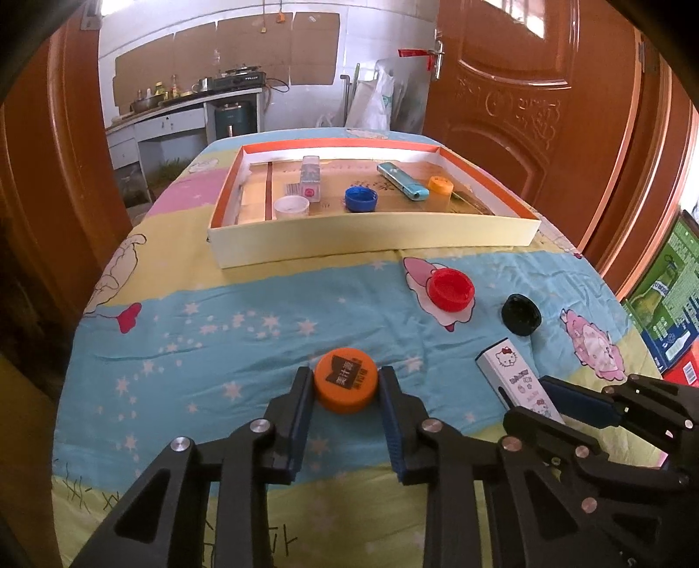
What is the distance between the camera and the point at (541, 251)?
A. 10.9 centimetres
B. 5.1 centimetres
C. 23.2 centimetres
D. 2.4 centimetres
C
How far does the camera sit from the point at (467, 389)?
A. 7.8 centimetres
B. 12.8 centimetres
B
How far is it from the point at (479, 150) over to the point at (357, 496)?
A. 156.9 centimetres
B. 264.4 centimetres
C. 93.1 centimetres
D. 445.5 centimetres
C
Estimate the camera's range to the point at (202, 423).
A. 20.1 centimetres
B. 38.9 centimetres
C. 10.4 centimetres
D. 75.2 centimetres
C
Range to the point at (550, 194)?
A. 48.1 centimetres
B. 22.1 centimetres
A
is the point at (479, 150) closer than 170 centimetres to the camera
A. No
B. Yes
B
